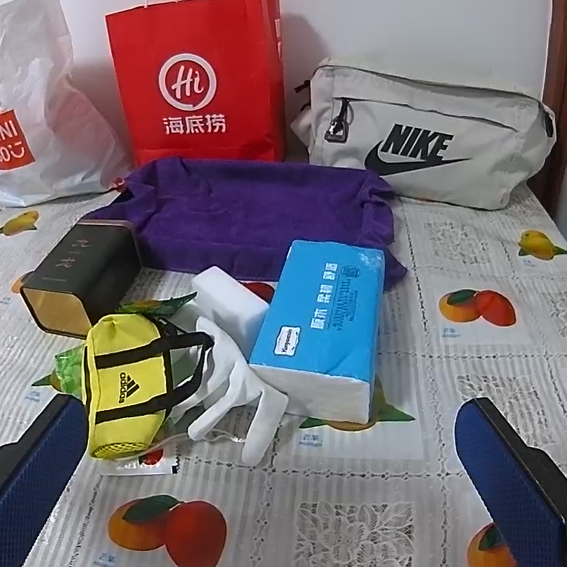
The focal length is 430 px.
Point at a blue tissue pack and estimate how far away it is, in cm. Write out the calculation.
Location: (316, 343)
Edge pixels: (263, 322), (376, 336)
Size in the image = sqrt((376 - 263)**2 + (336 - 322)**2) = 114 px
Actual size ~ 8.7 cm
Depth = focal length * actual size / size in the image = 430 * 8.7 / 114 = 32.8 cm
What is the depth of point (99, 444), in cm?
27.7
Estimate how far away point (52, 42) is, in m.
0.483
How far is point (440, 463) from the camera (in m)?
0.278
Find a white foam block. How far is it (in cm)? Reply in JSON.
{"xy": [221, 299], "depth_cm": 36.3}
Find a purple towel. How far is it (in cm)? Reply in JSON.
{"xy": [233, 217], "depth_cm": 55.2}
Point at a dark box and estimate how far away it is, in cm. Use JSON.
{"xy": [81, 283], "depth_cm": 37.3}
